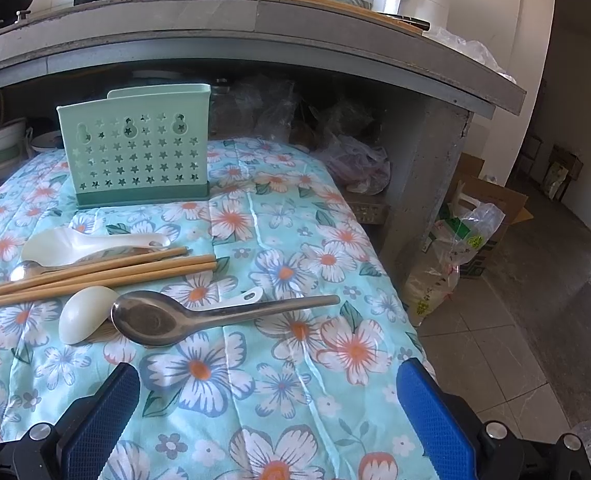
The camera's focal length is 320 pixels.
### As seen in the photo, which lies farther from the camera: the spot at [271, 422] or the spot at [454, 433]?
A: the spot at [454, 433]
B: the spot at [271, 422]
B

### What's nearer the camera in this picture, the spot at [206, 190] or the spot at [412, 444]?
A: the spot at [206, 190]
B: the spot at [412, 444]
B

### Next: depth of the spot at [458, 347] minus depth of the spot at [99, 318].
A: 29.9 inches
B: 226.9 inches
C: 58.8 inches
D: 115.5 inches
A

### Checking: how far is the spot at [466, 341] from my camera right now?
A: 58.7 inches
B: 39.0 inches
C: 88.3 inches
B

